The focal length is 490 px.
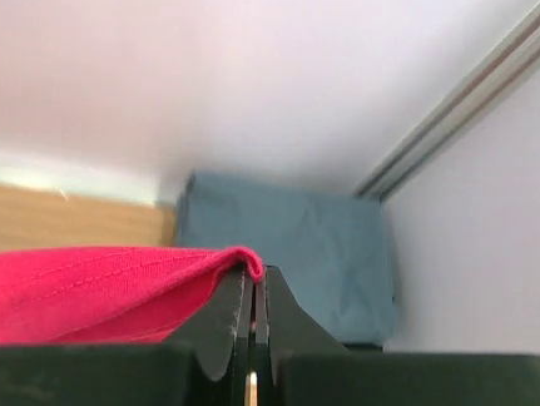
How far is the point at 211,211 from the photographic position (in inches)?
21.03

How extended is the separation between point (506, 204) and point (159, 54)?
34.7cm

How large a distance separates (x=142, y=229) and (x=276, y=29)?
0.273m

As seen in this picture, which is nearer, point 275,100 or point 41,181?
point 275,100

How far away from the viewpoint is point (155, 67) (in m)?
0.454

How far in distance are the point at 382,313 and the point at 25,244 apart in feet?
1.242

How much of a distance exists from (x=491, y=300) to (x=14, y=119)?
501 mm

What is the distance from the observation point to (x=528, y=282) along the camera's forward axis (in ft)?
1.389

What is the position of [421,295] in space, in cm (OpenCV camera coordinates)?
(16.8, 10.2, 54.2)

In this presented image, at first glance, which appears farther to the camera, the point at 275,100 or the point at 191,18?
the point at 275,100

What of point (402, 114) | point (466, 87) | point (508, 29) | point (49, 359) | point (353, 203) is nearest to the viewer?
point (49, 359)

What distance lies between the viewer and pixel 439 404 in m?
0.032

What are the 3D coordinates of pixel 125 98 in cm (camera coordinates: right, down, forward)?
(-14.2, -10.3, 48.3)

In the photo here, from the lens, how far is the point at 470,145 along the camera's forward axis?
512mm

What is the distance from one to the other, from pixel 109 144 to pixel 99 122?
1.43 inches

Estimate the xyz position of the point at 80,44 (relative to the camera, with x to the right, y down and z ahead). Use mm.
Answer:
(-164, -137, 425)

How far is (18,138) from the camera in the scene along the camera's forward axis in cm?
52.1

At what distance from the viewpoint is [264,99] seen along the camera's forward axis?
500 millimetres

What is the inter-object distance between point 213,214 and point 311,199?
0.379 ft

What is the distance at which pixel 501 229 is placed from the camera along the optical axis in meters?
0.459

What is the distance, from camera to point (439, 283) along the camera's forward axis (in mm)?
521

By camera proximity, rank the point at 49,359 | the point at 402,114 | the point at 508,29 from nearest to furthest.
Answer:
the point at 49,359
the point at 508,29
the point at 402,114

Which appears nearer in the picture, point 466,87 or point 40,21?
point 40,21
